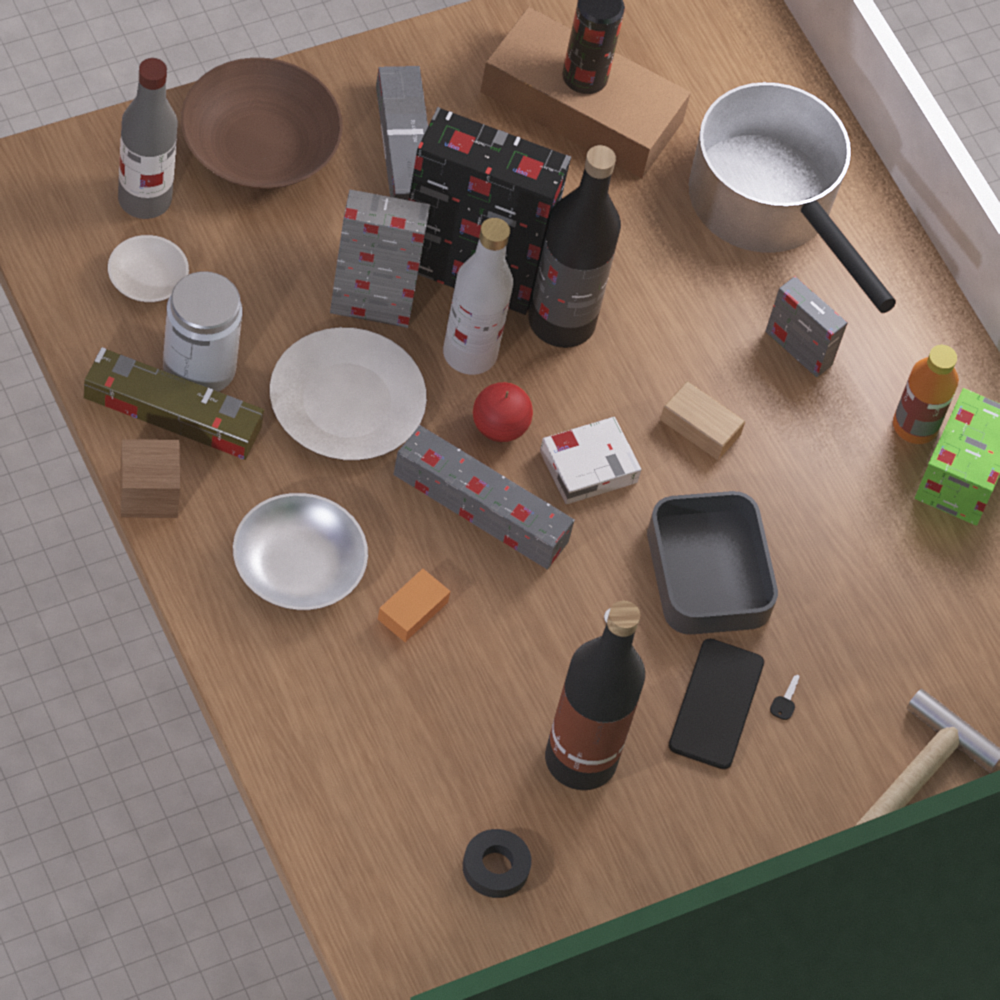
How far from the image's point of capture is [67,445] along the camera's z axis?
4980mm

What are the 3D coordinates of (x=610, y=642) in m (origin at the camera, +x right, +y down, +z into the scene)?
(0.107, 0.138, 3.548)

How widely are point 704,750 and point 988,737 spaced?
12.08 inches

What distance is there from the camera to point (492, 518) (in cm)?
387.8

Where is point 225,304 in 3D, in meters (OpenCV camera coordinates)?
(-0.288, -0.205, 3.857)

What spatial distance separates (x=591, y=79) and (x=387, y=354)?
410mm

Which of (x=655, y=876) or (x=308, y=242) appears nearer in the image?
(x=655, y=876)

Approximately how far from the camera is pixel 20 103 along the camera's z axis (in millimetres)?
5266

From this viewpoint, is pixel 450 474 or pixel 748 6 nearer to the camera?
pixel 450 474

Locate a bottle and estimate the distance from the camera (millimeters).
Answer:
(148,146), 3949 millimeters

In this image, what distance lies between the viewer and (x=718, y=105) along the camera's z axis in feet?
13.556

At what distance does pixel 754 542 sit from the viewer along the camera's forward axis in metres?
3.932

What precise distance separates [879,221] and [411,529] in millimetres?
693

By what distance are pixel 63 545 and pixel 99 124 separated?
923 mm

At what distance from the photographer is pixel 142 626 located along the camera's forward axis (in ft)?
15.909

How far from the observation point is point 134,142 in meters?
3.950

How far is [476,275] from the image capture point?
3.873 m

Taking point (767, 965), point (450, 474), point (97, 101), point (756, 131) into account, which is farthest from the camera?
point (97, 101)
